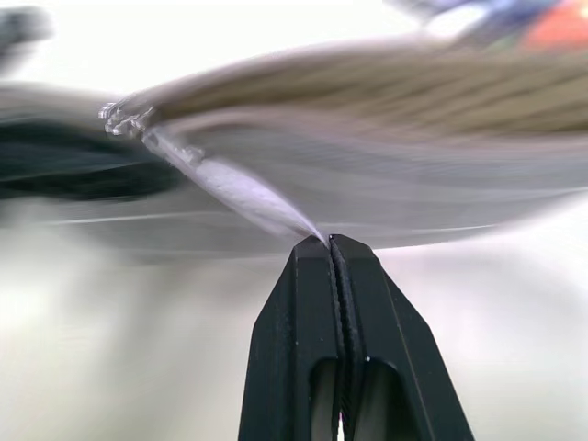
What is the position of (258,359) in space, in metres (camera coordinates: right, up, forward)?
(-0.005, -0.023, 0.060)

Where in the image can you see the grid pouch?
(367, 138)

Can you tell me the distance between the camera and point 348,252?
0.079 metres

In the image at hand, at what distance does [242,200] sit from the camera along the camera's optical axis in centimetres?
9.5

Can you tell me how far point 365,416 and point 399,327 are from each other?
16mm

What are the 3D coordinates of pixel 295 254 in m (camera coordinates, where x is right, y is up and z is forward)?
(0.001, -0.007, 0.080)

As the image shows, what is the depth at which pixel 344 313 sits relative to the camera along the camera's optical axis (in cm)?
6.5

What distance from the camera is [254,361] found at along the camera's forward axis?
2.38 inches

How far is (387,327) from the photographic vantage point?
62 millimetres

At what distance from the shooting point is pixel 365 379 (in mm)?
59

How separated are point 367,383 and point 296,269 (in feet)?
0.082

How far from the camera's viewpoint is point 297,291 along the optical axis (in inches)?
2.69

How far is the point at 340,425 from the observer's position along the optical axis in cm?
6.9
